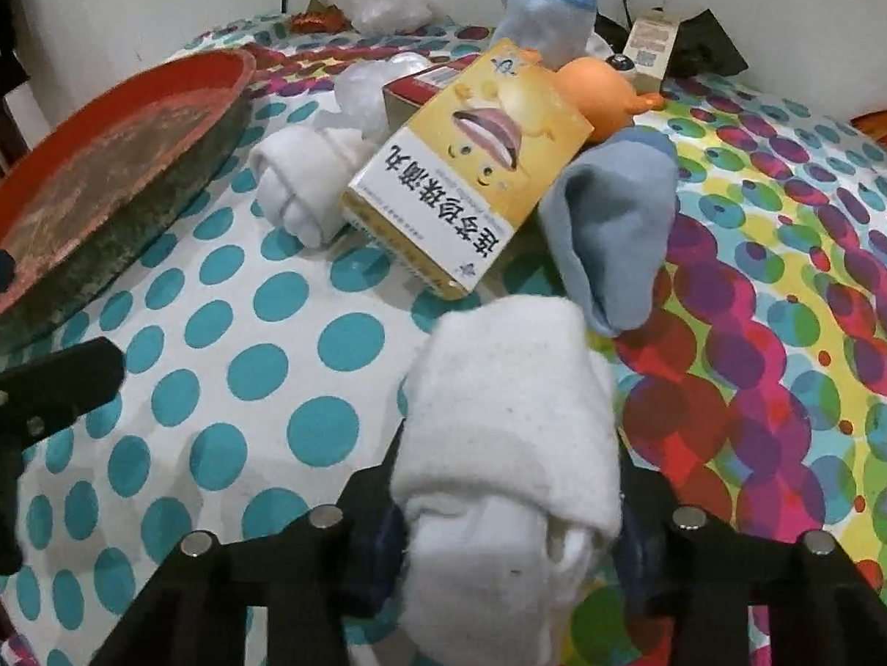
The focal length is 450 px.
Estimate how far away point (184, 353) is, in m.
0.15
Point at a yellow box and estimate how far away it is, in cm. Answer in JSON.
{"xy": [446, 192], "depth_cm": 13.5}
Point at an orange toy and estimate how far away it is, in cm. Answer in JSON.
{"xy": [593, 86], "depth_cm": 19.5}
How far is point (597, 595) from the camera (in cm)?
10.1
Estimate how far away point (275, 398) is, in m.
0.14
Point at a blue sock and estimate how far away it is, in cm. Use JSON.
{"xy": [609, 212], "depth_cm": 12.7}
